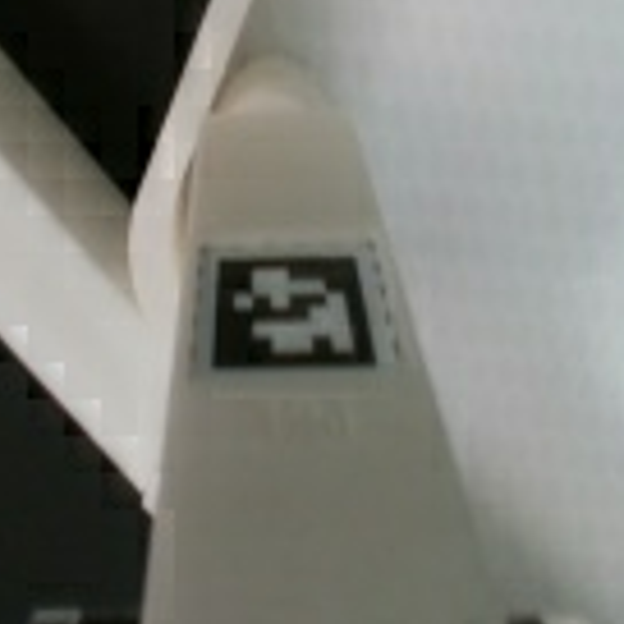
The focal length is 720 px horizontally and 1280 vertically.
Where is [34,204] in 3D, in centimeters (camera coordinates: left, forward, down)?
(5.8, 14.9, -1.3)

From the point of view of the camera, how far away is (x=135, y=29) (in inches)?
6.67

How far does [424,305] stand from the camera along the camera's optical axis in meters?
0.18

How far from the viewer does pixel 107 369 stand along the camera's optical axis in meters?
0.16

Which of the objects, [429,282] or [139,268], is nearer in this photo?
[139,268]

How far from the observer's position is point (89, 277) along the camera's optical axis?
15.3cm

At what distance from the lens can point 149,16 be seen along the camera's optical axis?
16.9 cm

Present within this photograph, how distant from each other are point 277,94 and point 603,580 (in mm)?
117

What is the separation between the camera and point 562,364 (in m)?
0.19

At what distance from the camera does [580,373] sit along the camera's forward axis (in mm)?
190

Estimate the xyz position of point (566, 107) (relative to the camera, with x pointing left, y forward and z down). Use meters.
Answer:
(-0.060, 0.176, -0.027)

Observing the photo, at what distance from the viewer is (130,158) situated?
176 millimetres

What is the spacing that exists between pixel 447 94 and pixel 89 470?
0.353ft

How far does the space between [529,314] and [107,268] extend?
104 millimetres

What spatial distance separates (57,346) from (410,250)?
0.09 m

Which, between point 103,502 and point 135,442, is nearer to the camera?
point 135,442

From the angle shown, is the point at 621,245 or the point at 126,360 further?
the point at 621,245

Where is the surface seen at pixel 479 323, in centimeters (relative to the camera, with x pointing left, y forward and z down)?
(-4.2, 18.6, 0.2)

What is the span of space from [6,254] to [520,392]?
126 millimetres

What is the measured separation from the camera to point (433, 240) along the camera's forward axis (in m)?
0.18
